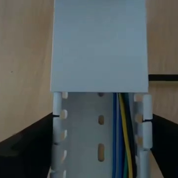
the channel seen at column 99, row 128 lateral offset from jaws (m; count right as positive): -0.002
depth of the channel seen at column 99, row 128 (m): 0.114
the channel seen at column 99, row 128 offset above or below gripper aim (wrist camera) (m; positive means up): -0.009
